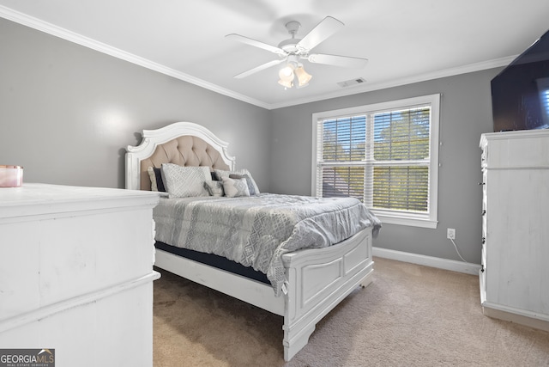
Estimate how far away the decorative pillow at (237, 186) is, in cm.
278.7
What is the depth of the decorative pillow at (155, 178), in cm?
273.4
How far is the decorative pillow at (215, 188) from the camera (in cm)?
282.4
